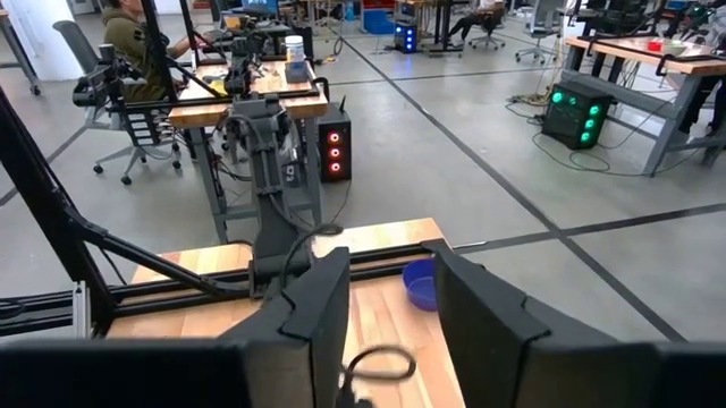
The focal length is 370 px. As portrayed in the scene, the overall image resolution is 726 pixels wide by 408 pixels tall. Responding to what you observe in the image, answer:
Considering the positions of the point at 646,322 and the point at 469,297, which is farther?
the point at 646,322

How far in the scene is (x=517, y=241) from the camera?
2.256 metres

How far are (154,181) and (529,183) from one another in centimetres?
291.7

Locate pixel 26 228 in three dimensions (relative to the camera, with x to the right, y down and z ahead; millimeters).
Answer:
(-2168, 165, 2366)

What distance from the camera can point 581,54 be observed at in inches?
133.73

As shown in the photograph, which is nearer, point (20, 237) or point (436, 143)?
point (20, 237)

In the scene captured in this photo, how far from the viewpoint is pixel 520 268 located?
2.071 m

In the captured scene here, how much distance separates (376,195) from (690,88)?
232.0 centimetres

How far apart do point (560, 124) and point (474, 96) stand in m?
1.443

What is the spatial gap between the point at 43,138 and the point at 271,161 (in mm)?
4337

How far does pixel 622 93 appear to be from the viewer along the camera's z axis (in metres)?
3.006

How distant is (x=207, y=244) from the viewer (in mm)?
2209

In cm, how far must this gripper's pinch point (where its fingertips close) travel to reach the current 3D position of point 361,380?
59.4

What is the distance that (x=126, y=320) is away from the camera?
2.419 feet

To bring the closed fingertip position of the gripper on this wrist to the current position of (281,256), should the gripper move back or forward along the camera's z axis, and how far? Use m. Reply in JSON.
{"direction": "forward", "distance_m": 0.335}

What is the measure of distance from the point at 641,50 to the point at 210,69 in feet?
10.461

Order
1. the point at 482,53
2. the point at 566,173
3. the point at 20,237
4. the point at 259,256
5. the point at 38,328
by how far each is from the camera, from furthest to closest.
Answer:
1. the point at 482,53
2. the point at 566,173
3. the point at 20,237
4. the point at 38,328
5. the point at 259,256

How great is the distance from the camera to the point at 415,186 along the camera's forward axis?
283.4 centimetres

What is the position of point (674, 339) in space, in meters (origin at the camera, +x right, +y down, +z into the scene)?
(1.419, 0.617, 1.646)

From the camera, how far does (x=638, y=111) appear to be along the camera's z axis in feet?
10.092

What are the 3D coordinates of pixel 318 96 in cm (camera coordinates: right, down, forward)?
(-23.5, -58.9, 204.1)

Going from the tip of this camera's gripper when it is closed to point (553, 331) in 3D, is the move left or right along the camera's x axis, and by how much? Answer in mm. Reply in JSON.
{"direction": "right", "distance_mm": 22}

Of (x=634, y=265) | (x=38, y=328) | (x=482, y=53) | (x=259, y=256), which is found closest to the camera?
(x=259, y=256)

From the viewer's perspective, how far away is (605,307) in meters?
1.813

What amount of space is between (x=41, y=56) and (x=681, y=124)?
6760mm

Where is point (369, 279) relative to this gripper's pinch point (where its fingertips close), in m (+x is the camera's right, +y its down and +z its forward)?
(0.009, 0.154, 0.723)

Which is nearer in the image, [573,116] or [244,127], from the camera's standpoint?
[244,127]
